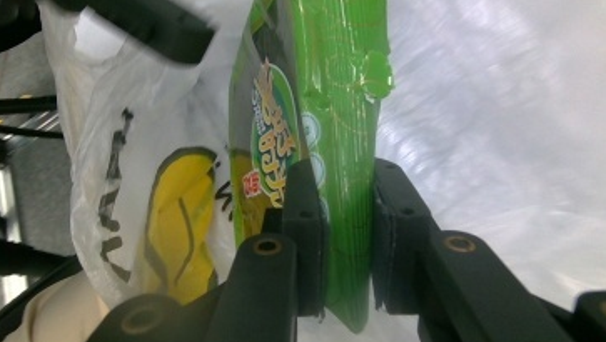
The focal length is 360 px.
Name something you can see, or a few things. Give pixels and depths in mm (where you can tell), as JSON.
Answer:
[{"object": "green snack packet", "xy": [331, 92], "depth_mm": 84}, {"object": "crumpled clear plastic bag", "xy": [521, 92]}]

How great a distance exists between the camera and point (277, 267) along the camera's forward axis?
0.065 meters

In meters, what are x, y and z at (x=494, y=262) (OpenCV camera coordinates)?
(0.034, 0.016, 0.064)

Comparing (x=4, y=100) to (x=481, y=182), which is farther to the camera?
(x=4, y=100)

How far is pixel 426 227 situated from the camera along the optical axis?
76mm

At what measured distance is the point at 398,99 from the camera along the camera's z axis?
213 millimetres

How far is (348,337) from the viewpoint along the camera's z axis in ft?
0.614

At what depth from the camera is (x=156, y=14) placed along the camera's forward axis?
131mm

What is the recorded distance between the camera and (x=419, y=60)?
21.6 cm

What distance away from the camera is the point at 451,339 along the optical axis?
6.1 centimetres

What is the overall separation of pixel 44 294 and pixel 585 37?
0.519m

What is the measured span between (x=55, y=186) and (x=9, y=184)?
8.11 inches

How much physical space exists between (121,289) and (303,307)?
133 millimetres

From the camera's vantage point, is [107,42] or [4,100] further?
[4,100]

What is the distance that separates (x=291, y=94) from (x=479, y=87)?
0.149m

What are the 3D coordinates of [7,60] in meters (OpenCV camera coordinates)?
(-1.181, -0.441, 1.448)

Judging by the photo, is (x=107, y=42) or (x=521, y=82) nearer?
(x=521, y=82)

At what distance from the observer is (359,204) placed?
0.290 feet
